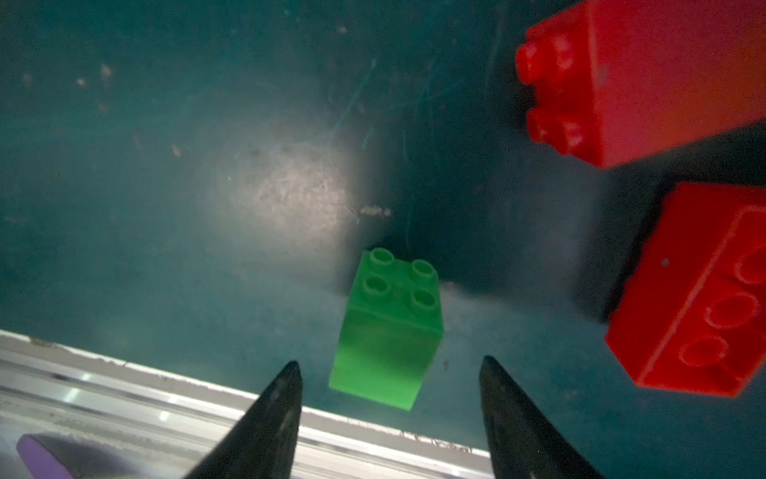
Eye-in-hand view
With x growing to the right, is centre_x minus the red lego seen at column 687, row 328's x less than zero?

yes

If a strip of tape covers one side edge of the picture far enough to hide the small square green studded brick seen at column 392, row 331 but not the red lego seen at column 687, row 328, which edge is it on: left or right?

left

